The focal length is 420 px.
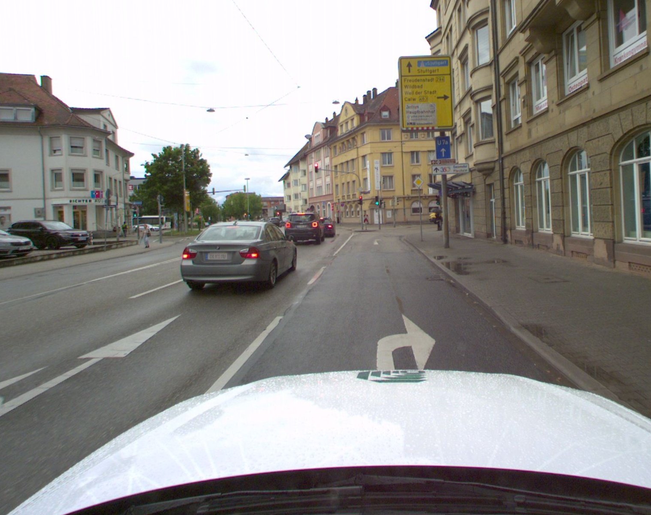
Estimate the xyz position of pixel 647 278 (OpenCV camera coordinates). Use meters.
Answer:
(6.12, 0.43, 7.19)

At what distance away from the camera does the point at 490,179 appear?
57.8ft

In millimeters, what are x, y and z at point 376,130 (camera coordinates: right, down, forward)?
(7209, -17125, 55282)

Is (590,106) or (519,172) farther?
(519,172)

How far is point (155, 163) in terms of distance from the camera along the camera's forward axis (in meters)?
49.9

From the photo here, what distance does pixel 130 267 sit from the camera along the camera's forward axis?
50.4 feet

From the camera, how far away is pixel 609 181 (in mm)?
8336

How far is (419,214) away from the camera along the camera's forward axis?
55844 mm

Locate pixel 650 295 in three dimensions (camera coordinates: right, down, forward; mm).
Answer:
(5188, 621, 6056)

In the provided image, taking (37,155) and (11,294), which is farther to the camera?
(37,155)

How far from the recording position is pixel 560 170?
10622 mm

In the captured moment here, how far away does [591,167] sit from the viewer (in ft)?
29.6

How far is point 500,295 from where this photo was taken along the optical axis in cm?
713

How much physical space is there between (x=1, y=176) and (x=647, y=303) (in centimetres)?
5722

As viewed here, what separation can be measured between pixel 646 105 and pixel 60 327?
411 inches

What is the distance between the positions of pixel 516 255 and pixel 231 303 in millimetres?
9110

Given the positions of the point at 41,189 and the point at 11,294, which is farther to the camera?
the point at 41,189

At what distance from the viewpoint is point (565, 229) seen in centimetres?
1078

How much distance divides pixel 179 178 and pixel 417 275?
44.5m

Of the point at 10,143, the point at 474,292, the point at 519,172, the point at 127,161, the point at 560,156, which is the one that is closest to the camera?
the point at 474,292

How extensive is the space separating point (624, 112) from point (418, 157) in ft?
162

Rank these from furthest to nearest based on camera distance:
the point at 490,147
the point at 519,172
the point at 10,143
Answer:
1. the point at 10,143
2. the point at 490,147
3. the point at 519,172

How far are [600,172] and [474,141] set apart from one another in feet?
39.6
